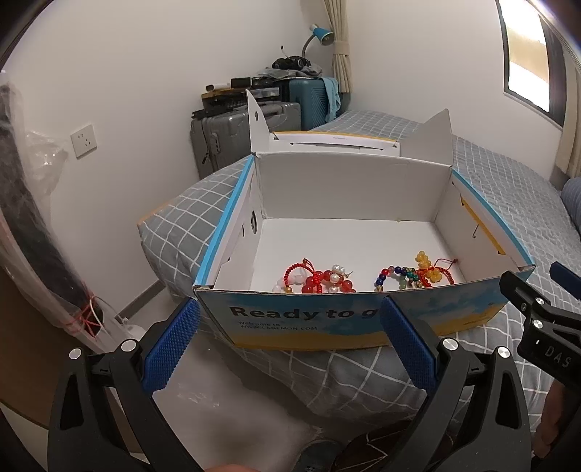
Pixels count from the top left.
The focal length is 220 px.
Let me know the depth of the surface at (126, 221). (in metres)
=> Maybe 0.714 metres.
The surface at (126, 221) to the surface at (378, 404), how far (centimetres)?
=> Around 95.1 centimetres.
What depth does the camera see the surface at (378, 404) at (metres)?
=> Roughly 0.203 metres from the viewpoint.
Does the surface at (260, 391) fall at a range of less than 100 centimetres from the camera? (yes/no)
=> Yes.
